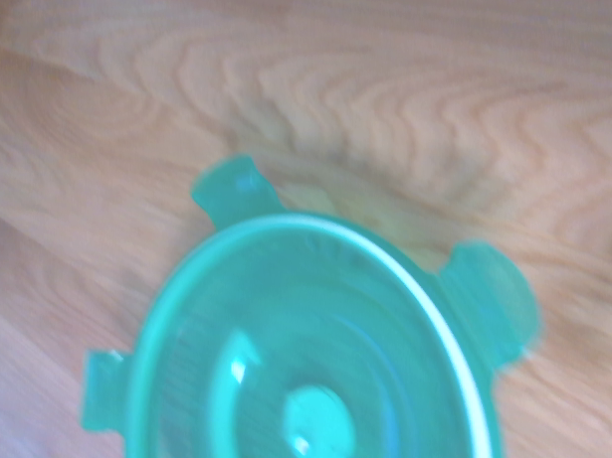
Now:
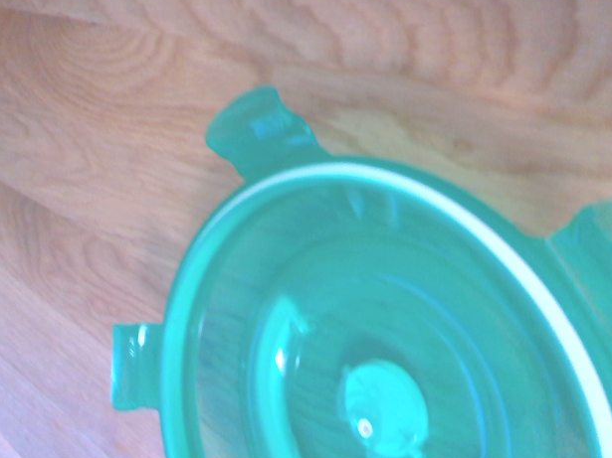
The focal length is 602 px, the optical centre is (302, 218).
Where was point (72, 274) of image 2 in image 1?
[31, 291]
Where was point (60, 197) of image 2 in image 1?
[32, 221]
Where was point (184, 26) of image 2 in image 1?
[170, 97]
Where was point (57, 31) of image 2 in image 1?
[55, 80]
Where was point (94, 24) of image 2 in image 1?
[90, 80]
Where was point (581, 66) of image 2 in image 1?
[456, 177]
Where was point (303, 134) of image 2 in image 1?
[255, 196]
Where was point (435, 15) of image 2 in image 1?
[363, 125]
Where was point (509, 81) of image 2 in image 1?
[408, 180]
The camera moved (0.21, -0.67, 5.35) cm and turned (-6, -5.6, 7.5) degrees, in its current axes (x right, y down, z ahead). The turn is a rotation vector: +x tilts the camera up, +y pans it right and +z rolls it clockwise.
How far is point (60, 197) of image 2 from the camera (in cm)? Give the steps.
In image 1: (32, 221)
Lens distortion: small
With the camera's turn undone = (32, 221) rotated by (6, 5.6, -7.5) degrees = (98, 189)
Shift in x = 98 − 60 = 38 px
Pixels from centre = 98 − 302 = -204 px
Depth = (focal length × move right − pixels from centre × move ahead) / shift = (602 × 0.21 − (-204) × 5.35) / 38 = (126.42 − (-1091.4)) / 38 = 1217.82 / 38 = 32.0 cm
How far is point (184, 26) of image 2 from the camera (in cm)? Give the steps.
In image 1: (170, 97)
Lens distortion: small
With the camera's turn undone = (170, 97) rotated by (6, 5.6, -7.5) degrees = (209, 48)
Shift in x = 209 − 184 = 25 px
Pixels from centre = 209 − 302 = -93 px
Depth = (focal length × move right − pixels from centre × move ahead) / shift = (602 × 0.21 − (-93) × 5.35) / 25 = (126.42 − (-497.55)) / 25 = 623.97 / 25 = 25.0 cm
